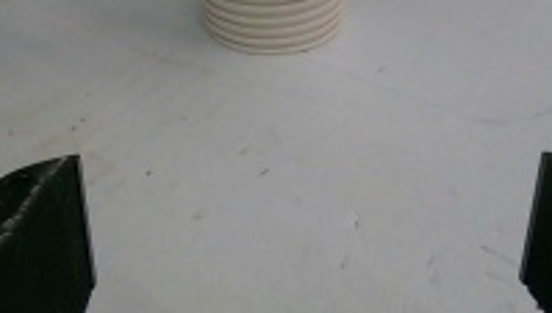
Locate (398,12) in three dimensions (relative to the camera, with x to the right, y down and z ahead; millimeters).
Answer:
(63, -74, 327)

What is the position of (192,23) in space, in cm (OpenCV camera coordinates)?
(-4.4, -6.9, 32.3)

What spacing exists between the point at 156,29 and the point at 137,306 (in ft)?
0.577

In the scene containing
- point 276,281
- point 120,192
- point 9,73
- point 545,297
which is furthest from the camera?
point 9,73

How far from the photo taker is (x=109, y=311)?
183mm

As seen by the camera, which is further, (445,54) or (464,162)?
(445,54)

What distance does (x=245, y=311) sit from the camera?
0.598ft

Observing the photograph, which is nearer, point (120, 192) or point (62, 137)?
point (120, 192)

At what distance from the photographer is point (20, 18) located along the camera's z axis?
1.084 ft

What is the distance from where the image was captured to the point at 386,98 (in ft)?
0.878

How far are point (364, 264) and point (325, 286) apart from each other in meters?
0.016

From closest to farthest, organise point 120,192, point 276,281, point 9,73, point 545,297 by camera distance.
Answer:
1. point 545,297
2. point 276,281
3. point 120,192
4. point 9,73

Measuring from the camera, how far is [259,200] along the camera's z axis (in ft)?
0.720

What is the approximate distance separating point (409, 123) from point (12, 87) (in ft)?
0.587

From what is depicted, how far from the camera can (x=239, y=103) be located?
26.6 centimetres

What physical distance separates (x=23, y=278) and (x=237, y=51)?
0.228 m

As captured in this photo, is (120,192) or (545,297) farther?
(120,192)

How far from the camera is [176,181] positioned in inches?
8.97

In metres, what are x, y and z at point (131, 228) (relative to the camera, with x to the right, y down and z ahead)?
(-0.051, 0.026, 0.210)

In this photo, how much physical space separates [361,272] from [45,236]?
12.3 cm

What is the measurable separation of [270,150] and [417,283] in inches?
3.22

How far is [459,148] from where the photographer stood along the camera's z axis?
24.1 cm

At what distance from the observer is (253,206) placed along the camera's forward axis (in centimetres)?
21.8
